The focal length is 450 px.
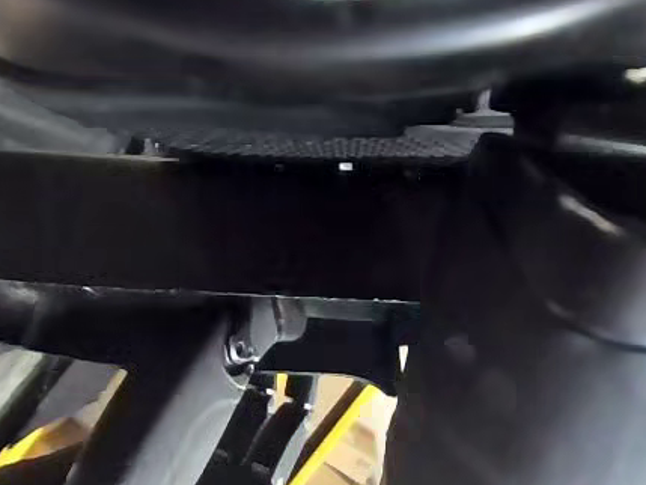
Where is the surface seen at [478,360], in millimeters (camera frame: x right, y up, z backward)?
(21, -16, -59)

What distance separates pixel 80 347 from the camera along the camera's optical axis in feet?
0.775

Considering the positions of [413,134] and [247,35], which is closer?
[247,35]

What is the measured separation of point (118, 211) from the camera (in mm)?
125

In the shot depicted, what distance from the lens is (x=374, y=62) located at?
0.155 ft

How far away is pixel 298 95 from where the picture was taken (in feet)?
0.174

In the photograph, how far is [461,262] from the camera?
62 mm

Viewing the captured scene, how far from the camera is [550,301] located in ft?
0.167

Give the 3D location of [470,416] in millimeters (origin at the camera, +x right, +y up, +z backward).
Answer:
(20, -24, -60)

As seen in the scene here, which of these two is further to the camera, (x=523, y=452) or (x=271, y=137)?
(x=271, y=137)

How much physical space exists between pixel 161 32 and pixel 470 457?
0.209 feet

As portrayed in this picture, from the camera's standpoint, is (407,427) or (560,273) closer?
(560,273)

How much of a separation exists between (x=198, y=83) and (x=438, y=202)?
0.237 feet

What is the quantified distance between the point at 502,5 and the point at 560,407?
0.044 m

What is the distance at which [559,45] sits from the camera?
45 millimetres

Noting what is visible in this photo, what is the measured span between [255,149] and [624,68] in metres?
0.068

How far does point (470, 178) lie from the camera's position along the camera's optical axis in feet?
0.205

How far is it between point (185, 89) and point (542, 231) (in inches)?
1.74

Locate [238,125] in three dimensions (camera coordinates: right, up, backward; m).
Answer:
(-0.011, 0.016, -0.062)

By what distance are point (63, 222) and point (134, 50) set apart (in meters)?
0.096

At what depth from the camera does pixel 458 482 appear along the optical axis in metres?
0.062
